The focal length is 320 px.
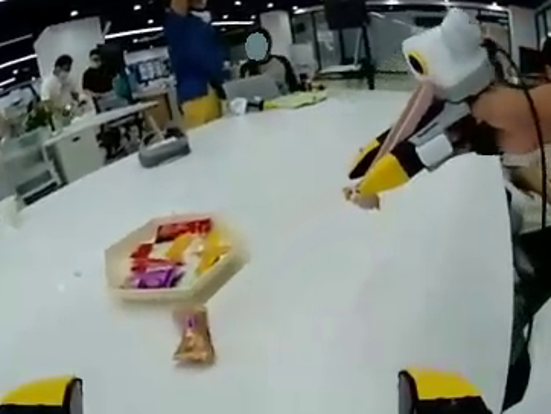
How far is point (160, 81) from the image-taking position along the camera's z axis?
16.496 feet

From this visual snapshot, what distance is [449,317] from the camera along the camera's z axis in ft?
1.020

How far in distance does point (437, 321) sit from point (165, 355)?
0.987 feet

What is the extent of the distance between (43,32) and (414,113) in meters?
6.168

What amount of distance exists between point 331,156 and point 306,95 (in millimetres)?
1017

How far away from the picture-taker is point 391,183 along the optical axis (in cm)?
28.0

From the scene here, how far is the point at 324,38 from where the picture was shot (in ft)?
17.598

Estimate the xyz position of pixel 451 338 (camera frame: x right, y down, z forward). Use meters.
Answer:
(0.190, 0.133, 0.284)

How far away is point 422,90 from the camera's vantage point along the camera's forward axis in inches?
10.71

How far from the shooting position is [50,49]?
4.045 metres

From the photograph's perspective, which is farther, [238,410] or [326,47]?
[326,47]

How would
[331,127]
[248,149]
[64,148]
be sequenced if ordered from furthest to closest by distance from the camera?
[64,148], [331,127], [248,149]

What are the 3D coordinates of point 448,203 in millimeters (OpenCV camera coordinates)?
(319, -11, 533)

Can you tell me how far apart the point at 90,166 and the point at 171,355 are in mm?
2730

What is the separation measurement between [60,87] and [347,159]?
3779 mm

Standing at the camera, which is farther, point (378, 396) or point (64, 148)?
point (64, 148)

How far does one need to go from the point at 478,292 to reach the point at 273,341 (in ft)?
0.853

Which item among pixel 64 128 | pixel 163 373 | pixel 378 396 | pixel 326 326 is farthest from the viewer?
pixel 64 128

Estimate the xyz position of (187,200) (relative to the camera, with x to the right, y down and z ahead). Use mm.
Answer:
(-184, -15, 664)

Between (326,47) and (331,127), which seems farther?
(326,47)

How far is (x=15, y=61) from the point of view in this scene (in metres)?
4.038

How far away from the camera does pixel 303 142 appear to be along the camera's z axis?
945 millimetres

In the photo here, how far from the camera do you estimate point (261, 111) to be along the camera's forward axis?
1.471 m
